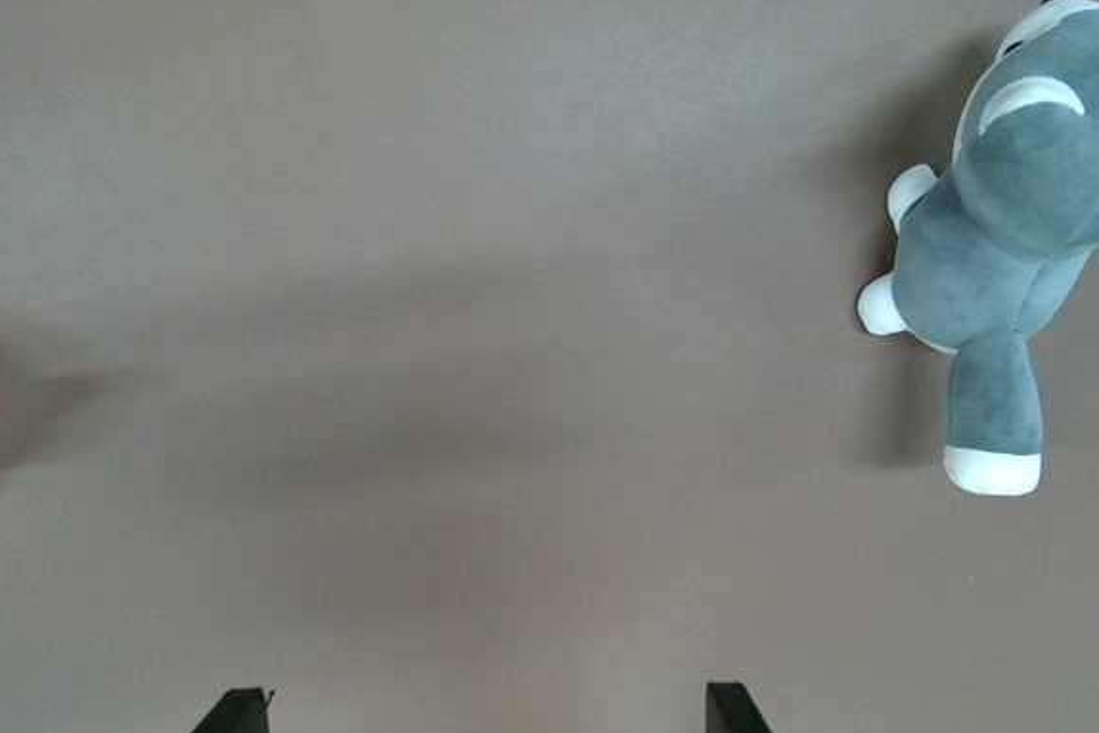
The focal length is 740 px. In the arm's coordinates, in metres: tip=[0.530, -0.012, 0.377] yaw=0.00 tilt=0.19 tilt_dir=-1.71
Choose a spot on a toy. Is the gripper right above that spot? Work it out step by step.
Toy: pixel (1040, 182)
Spot straight below the gripper: (529, 346)
Error right in the picture ≈ 0.256 m
Error up in the picture ≈ 0.107 m
Picture right, in the arm's axes = (cos(yaw), sin(yaw)) = (cos(0.00), sin(0.00)) = (1.000, 0.000)
Picture up, in the arm's axes = (-sin(yaw), cos(yaw)) = (0.000, 1.000)
Move = error right × picture right + error up × picture up = 0.256 × (1.000, 0.000) + 0.107 × (0.000, 1.000) = (0.256, 0.107) m
Goal = tip + move = (0.530, -0.012) + (0.256, 0.107) = (0.786, 0.095) m
Length of the move = √(0.256² + 0.107²) = 0.277 m
Lined up (within 0.02 m)? 0.277 ≥ 0.02, so no
